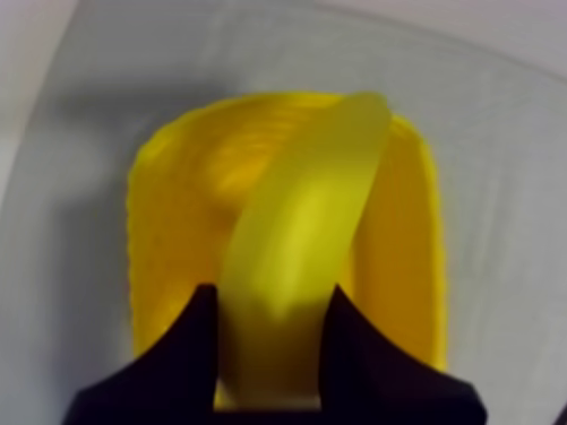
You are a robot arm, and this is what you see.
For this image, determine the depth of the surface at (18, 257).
390 mm
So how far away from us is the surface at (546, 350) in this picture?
348 mm
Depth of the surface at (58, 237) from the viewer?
391 mm
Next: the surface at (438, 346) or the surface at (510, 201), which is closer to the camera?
the surface at (438, 346)
